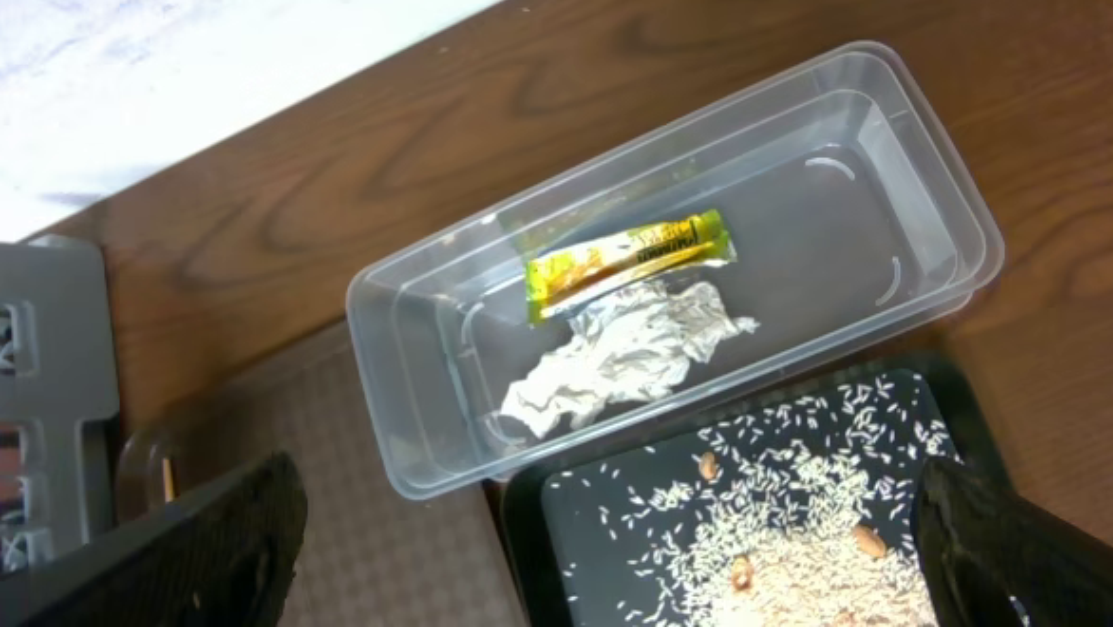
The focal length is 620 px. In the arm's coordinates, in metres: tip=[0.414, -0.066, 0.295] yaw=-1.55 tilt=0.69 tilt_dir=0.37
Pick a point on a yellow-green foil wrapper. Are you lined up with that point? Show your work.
Yellow-green foil wrapper: pixel (587, 268)
Going straight down, the gripper lands at: (737, 439)
Gap right in the picture ≈ -0.087 m
Gap up in the picture ≈ 0.105 m
Picture right, in the arm's axes = (cos(yaw), sin(yaw)) = (cos(-1.55), sin(-1.55)) = (0.021, -1.000)
Picture up, in the arm's axes = (-sin(yaw), cos(yaw)) = (1.000, 0.021)
Move = gap right × picture right + gap up × picture up = -0.087 × (0.021, -1.000) + 0.105 × (1.000, 0.021) = (0.103, 0.089) m
Target = tip + move = (0.414, -0.066) + (0.103, 0.089) = (0.517, 0.023) m
Distance to move = √(0.103² + 0.089²) = 0.136 m
Lined up (within 0.02 m)? 0.136 ≥ 0.02, so no
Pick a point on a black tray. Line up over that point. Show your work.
Black tray: pixel (620, 455)
Going straight down, the gripper lands at: (737, 439)
Gap right in the picture ≈ -0.074 m
Gap up in the picture ≈ -0.011 m
Picture right, in the arm's axes = (cos(yaw), sin(yaw)) = (cos(-1.55), sin(-1.55)) = (0.021, -1.000)
Picture up, in the arm's axes = (-sin(yaw), cos(yaw)) = (1.000, 0.021)
Move = gap right × picture right + gap up × picture up = -0.074 × (0.021, -1.000) + (-0.011) × (1.000, 0.021) = (-0.013, 0.074) m
Target = tip + move = (0.414, -0.066) + (-0.013, 0.074) = (0.401, 0.008) m
Distance to move = √((-0.013)² + 0.074²) = 0.075 m
Lined up before the move (within 0.02 m)? 0.075 ≥ 0.02, so no
